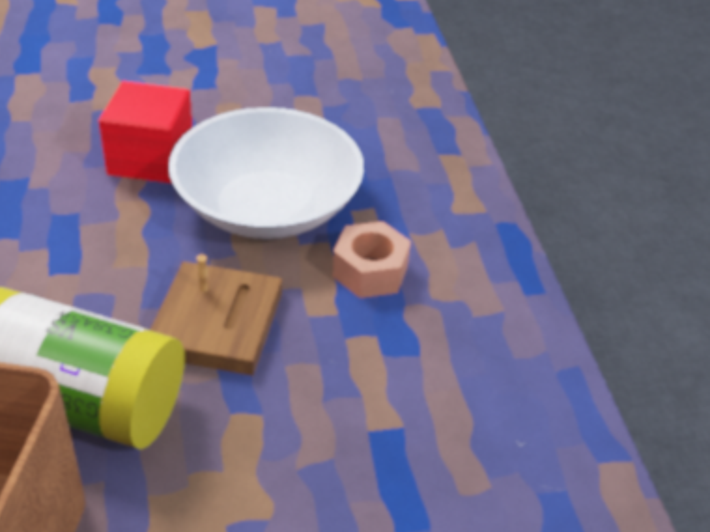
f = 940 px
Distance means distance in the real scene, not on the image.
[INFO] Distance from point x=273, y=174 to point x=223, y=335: 14.5 cm
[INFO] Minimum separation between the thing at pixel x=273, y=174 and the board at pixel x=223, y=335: 2.2 cm
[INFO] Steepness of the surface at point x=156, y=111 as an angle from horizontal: 0°
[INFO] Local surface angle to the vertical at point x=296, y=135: 33°
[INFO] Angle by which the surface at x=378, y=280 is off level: 89°
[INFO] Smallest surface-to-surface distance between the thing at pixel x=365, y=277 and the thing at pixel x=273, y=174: 1.0 cm
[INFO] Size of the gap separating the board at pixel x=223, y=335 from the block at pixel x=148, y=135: 8.1 cm
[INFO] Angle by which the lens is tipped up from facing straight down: 46°
